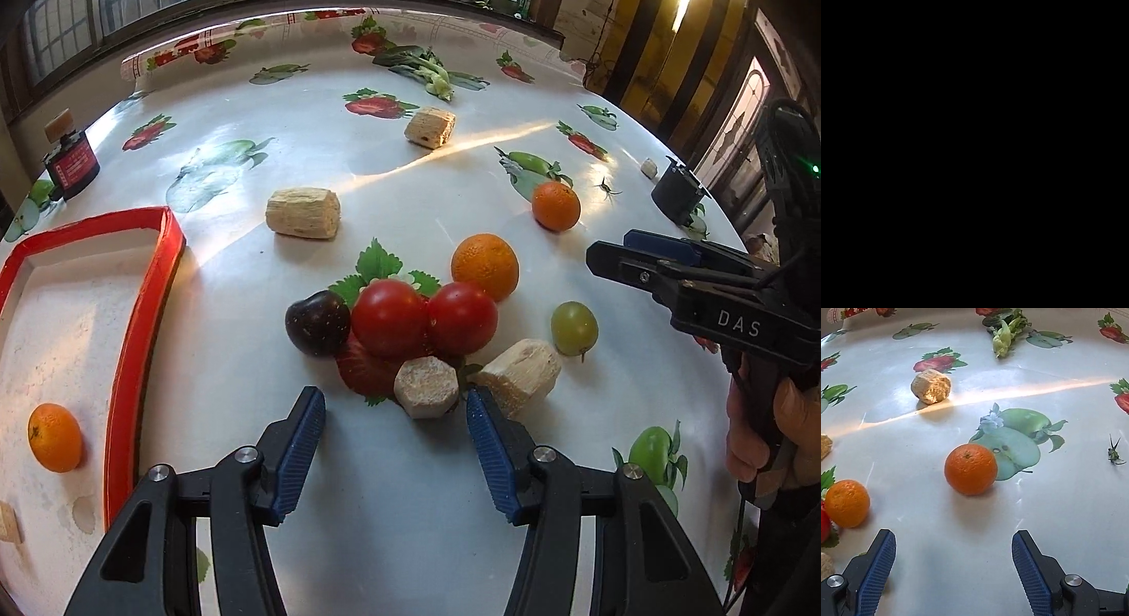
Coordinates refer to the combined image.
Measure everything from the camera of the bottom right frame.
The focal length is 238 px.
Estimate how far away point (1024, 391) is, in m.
0.241
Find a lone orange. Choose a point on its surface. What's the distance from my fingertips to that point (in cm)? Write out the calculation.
Where the fingertips would meet: at (954, 538), depth ~ 12.9 cm
Lone orange: at (970, 469), depth ~ 15.4 cm
Ahead = object depth - fingertip depth = 15.4 - 12.9 = 2.5 cm
Right of the fingertips ~ 1.1 cm
Down from the fingertips ~ -3.9 cm
Total distance = sqrt(ahead**2 + right**2 + down**2) = sqrt(2.5**2 + 1.1**2 + (-3.9)**2) = 4.8 cm
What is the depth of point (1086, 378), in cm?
25.0
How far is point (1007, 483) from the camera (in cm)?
17.4
